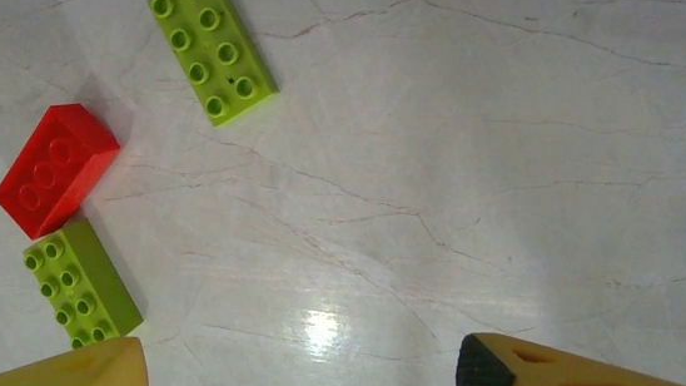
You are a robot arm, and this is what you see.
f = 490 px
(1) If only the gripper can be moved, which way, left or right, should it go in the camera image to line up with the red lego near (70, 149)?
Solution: left
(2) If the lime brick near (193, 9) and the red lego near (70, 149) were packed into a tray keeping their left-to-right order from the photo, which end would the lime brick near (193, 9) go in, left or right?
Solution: right
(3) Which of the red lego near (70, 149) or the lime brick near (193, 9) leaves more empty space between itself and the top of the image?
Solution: the red lego
